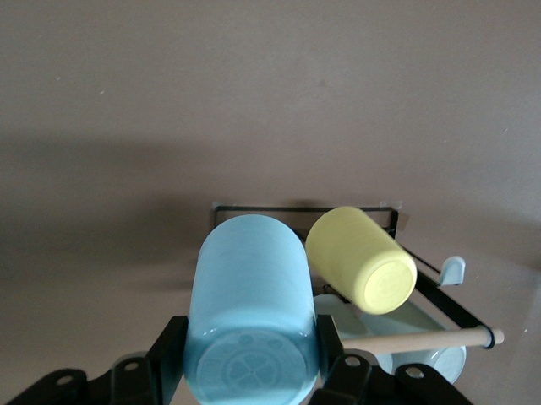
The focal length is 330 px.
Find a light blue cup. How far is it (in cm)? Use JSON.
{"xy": [251, 312], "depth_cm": 13.6}
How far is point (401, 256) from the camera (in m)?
0.279
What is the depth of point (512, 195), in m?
0.461
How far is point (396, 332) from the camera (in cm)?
31.3
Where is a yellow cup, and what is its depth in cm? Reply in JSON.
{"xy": [362, 260], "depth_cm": 28.1}
